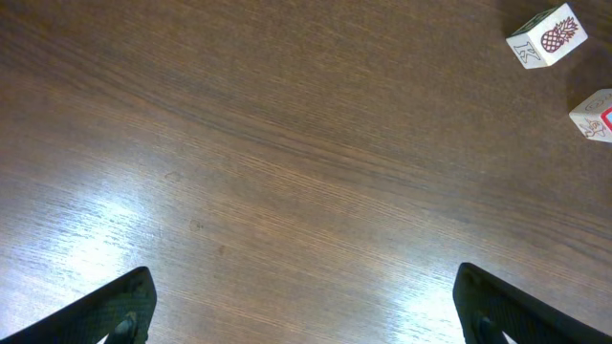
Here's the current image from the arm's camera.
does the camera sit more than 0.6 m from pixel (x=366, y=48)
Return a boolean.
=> False
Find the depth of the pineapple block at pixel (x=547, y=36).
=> 0.217 m
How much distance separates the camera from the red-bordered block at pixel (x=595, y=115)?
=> 0.232 m
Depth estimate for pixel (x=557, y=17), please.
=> 0.214 m
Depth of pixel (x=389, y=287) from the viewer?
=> 0.305 m
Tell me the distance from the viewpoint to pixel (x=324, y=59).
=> 0.259 m
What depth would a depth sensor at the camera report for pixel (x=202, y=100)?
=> 0.273 m
